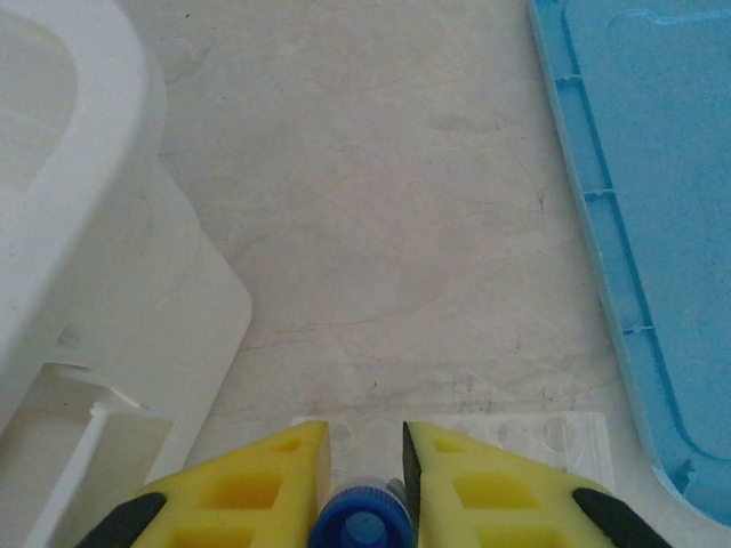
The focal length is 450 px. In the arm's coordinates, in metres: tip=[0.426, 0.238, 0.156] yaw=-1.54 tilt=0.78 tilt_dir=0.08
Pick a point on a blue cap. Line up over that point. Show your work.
Blue cap: at (363, 516)
Going straight down, the gripper lands at: (380, 434)
Error right in the image: about 0.001 m
Error up in the image: about -0.009 m
Image right, in the arm's axes = (cos(yaw), sin(yaw)) = (cos(-1.54), sin(-1.54)) = (0.031, -1.000)
Image up, in the arm's axes = (-sin(yaw), cos(yaw)) = (1.000, 0.031)
Move = error right * image right + error up * image up = 0.001 * (0.031, -1.000) + (-0.009) * (1.000, 0.031) = (-0.009, -0.001) m
Goal = tip + move = (0.426, 0.238) + (-0.009, -0.001) = (0.417, 0.237) m
Length of the move = sqrt((-0.009)^2 + (-0.001)^2) = 0.009 m
Lined up already (within 0.02 m)? 0.009 < 0.02, so yes
